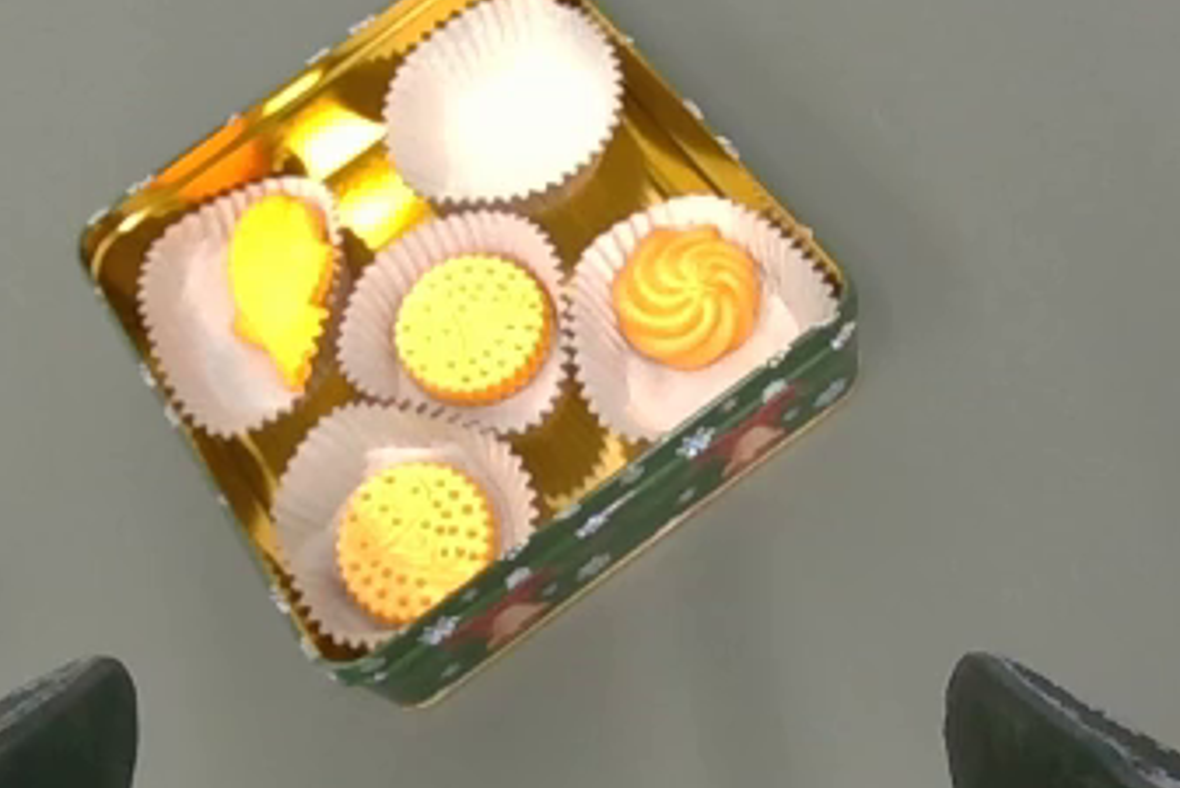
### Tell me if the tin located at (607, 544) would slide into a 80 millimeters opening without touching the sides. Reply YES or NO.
NO.

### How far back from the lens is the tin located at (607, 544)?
37.8 centimeters.

